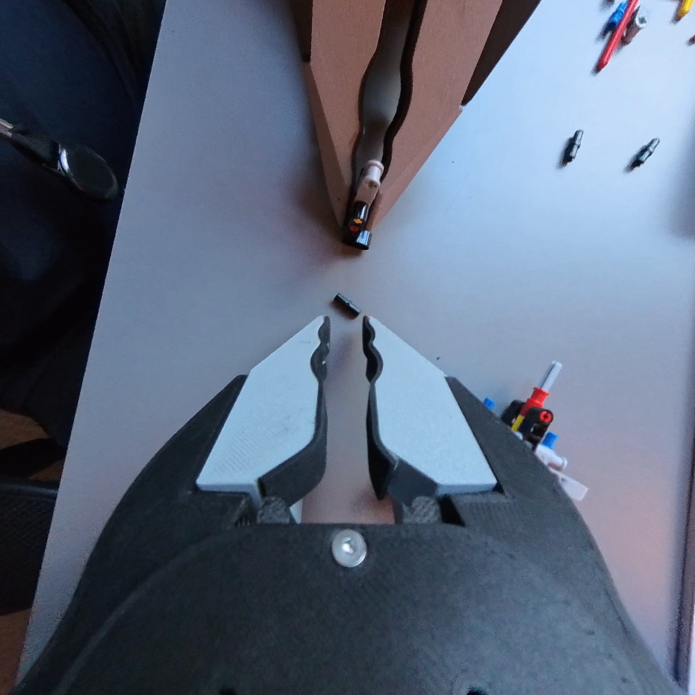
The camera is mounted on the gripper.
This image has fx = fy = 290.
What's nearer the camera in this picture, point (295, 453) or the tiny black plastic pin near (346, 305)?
point (295, 453)

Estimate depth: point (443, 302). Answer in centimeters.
16.4

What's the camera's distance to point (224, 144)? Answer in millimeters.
161

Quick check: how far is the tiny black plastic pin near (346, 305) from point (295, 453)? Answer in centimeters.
10.2

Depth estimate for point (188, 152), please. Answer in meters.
0.160

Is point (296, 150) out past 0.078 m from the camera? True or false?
true

